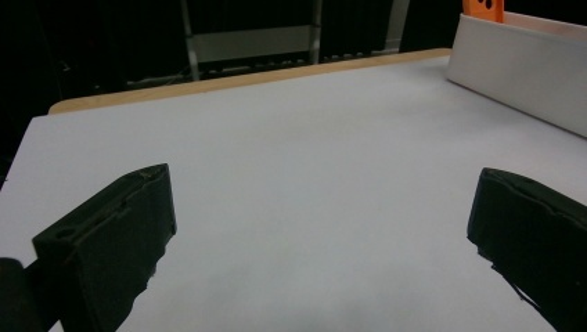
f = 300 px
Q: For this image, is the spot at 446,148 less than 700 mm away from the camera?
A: yes
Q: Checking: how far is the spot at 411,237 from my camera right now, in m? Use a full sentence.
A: Measured from the camera, the spot at 411,237 is 0.219 m away.
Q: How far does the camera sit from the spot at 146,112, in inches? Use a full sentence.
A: The range from the camera to the spot at 146,112 is 14.3 in.
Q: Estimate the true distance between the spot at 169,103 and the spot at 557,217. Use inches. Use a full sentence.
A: The actual distance between the spot at 169,103 and the spot at 557,217 is close to 15.7 in.
